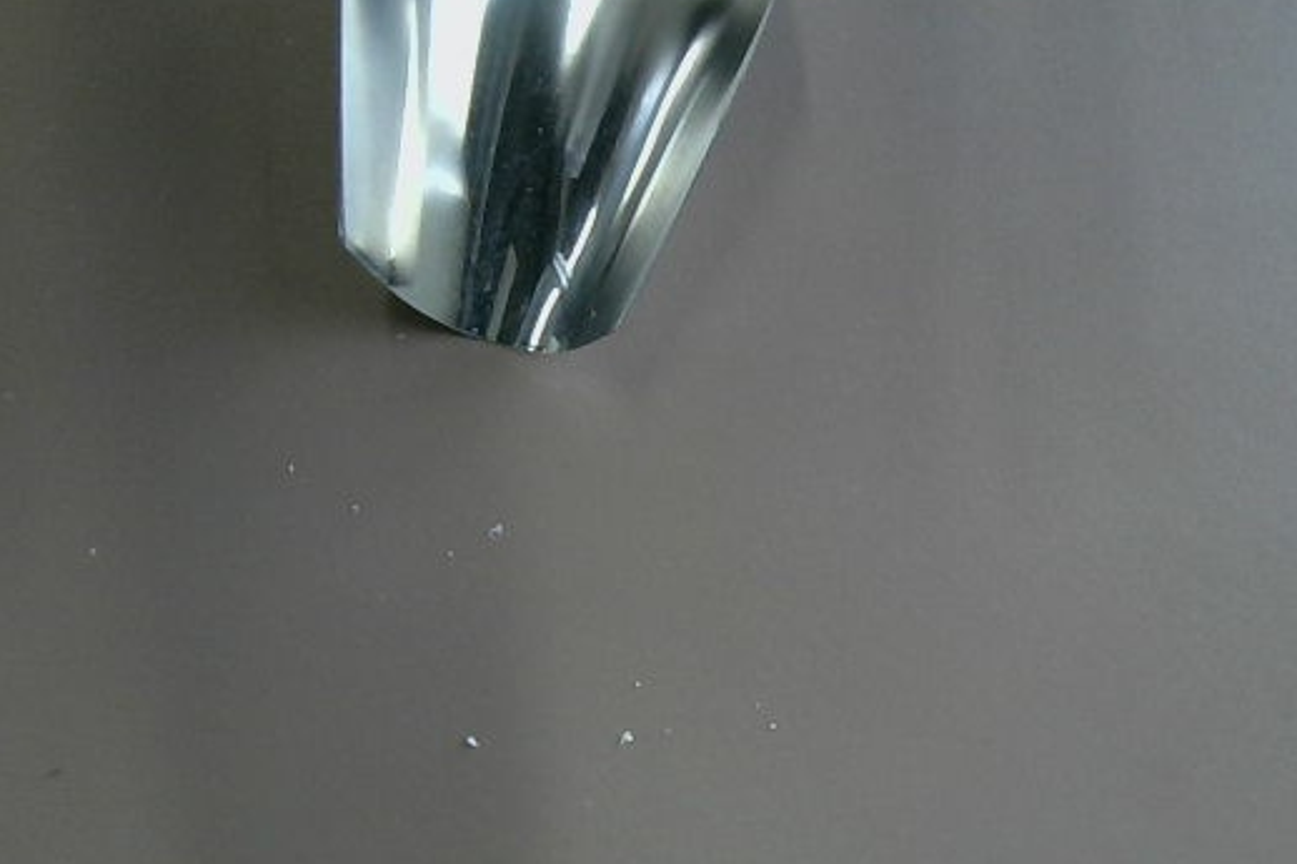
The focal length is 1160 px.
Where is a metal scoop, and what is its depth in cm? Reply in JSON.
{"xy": [547, 88], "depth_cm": 27.0}
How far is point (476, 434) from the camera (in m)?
0.294
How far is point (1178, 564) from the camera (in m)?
0.303
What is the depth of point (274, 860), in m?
0.298
